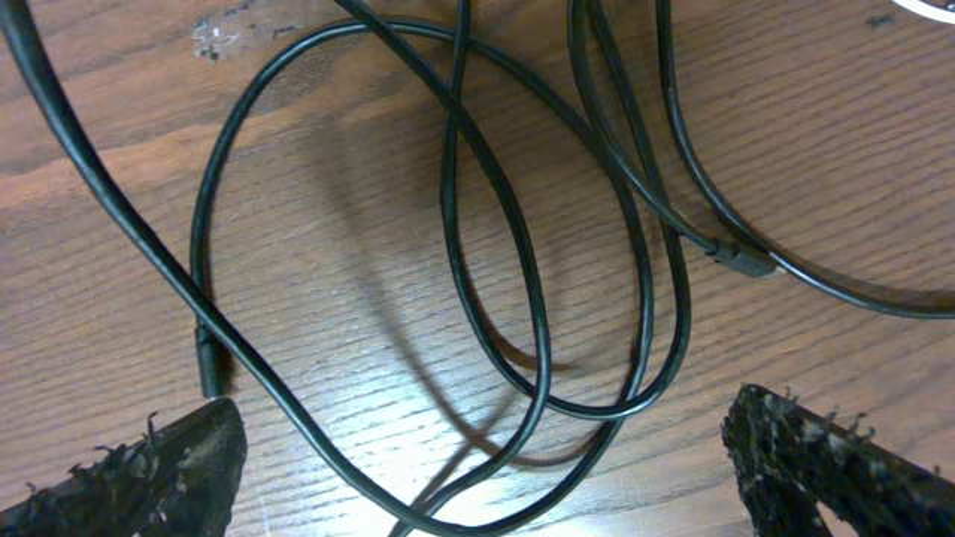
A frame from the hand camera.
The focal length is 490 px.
* **forward distance from the fingertips along the gripper's axis to the small collar at (739, 257):** 7.7cm
* **TCP aim correction toward the small collar at (739, 257):** 8.9cm right, 0.7cm up
